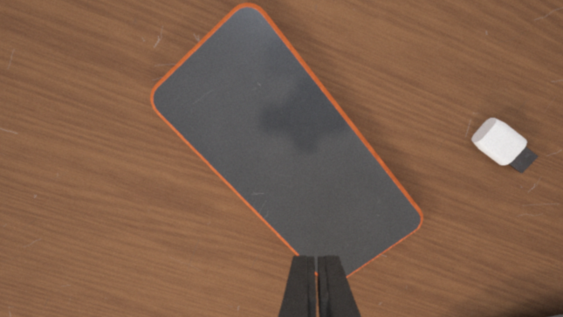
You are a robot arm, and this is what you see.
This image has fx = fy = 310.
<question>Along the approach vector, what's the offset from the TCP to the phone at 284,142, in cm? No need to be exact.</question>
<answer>8 centimeters</answer>
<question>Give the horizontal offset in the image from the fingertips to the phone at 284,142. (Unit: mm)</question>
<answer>left: 14 millimeters</answer>
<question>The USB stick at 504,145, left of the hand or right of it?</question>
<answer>right</answer>
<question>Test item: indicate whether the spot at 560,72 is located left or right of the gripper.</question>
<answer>right</answer>
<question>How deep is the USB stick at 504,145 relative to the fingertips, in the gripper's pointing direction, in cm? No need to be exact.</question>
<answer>7 centimeters</answer>
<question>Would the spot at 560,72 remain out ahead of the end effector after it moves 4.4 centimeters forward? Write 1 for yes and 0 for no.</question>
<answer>1</answer>
